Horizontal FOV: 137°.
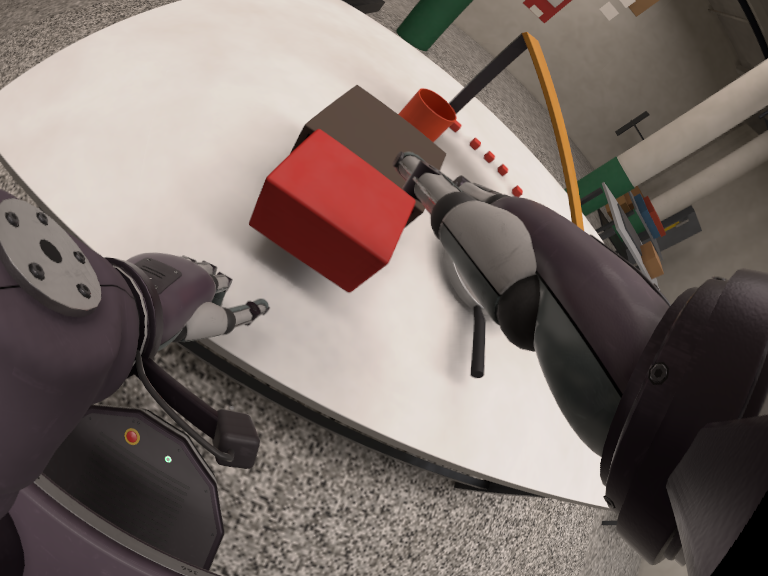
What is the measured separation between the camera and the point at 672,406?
32 millimetres

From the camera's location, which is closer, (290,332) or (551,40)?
(290,332)

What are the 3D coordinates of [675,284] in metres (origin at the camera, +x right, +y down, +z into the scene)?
(5.837, -0.070, 4.571)

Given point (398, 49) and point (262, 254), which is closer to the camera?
point (262, 254)

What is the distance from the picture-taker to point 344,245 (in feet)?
1.038

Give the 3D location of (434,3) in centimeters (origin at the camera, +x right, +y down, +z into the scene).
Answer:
(59.3, -334.1, 270.1)

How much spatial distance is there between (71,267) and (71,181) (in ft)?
1.387

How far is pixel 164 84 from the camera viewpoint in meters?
0.401

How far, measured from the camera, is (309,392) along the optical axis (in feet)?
1.248

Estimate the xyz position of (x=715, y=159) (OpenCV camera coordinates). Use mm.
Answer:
(8041, -3117, 4330)

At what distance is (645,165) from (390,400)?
4.117 meters

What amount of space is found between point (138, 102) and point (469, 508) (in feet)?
6.571

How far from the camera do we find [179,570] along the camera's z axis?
22.2 centimetres

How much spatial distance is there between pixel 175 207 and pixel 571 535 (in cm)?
309.5

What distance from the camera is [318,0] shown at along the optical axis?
81.3 cm

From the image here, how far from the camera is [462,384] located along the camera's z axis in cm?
51.9

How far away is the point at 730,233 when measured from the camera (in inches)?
142.90

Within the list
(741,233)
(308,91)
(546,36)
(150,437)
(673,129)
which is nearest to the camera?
(308,91)

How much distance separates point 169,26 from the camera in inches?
17.36

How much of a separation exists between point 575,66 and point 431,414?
8.087m

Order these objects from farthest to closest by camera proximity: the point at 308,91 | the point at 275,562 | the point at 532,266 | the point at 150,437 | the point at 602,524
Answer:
the point at 602,524 → the point at 275,562 → the point at 150,437 → the point at 308,91 → the point at 532,266

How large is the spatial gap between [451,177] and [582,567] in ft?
10.923

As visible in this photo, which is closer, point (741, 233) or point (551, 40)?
point (741, 233)
